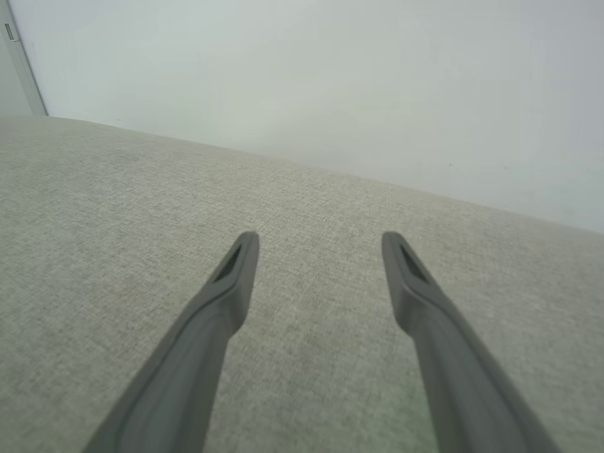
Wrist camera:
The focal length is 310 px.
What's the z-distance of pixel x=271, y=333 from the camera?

12.1 centimeters

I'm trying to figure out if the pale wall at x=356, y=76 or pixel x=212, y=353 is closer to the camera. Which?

Pixel x=212, y=353

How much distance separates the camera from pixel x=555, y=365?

11.2 centimeters

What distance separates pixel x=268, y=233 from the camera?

18.2 centimeters

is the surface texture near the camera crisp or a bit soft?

a bit soft

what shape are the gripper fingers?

long, tapering, with rounded tips

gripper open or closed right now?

open

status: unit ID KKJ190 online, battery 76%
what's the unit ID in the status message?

KKJ190

